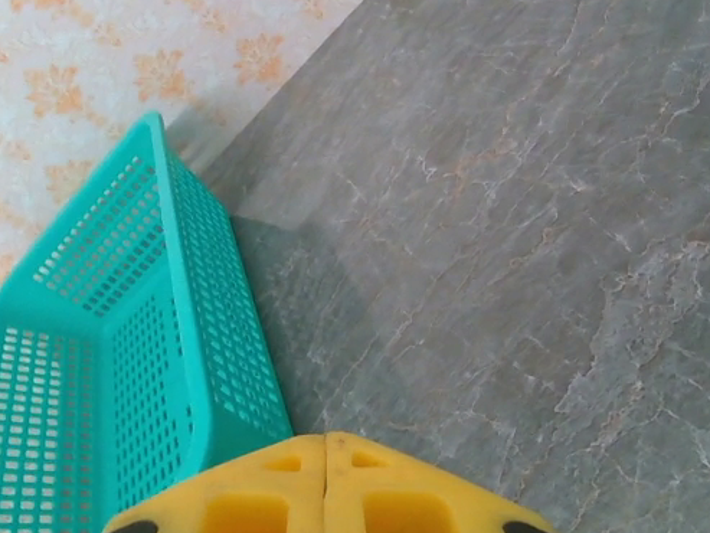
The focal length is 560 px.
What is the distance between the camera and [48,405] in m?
0.47

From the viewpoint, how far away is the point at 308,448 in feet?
0.28

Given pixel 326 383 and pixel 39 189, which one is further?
pixel 39 189

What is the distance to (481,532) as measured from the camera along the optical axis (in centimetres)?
6.3

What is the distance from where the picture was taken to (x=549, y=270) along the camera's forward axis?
289 mm

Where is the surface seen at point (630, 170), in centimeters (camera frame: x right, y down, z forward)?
(13.6, -4.8, 28.3)

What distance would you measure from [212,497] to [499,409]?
22.6 cm

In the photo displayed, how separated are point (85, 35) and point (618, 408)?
486 mm

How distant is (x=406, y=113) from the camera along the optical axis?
16.25 inches

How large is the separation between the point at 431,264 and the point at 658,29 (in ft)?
0.58

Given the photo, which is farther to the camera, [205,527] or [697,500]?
[697,500]

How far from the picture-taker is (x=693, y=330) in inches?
9.31

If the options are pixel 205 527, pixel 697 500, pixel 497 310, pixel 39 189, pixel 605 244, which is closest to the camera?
pixel 205 527

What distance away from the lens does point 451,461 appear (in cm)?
27.9

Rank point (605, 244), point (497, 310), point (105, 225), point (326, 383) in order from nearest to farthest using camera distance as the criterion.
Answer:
1. point (605, 244)
2. point (497, 310)
3. point (326, 383)
4. point (105, 225)

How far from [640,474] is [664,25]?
0.23 metres

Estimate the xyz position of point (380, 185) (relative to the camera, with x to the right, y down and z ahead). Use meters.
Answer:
(0.018, -0.057, 0.397)

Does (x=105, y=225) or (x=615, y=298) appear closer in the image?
(x=615, y=298)

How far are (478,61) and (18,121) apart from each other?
40.8 centimetres

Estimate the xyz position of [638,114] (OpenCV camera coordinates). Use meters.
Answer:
(0.146, -0.079, 0.293)

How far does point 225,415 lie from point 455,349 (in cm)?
12.4

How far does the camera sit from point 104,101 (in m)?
0.51

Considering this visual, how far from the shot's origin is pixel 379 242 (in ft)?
1.23
